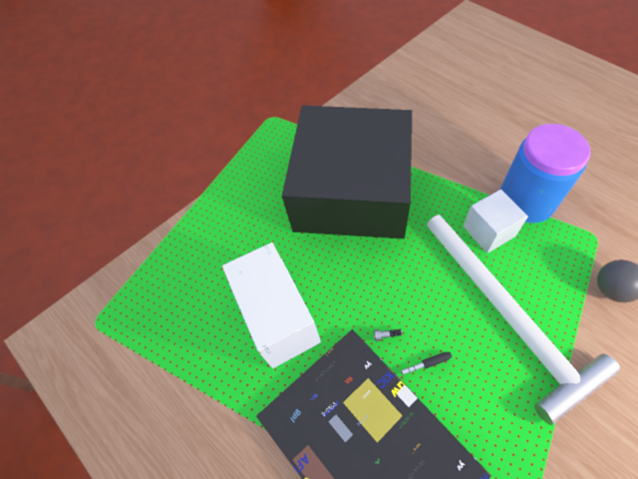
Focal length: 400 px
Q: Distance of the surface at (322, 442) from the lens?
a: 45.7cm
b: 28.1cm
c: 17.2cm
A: a
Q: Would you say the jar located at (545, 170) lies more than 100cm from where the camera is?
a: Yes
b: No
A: b
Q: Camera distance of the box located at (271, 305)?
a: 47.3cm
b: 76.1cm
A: a
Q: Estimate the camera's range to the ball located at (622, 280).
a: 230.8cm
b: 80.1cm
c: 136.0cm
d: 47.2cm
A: d
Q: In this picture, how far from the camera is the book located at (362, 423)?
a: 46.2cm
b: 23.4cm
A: a
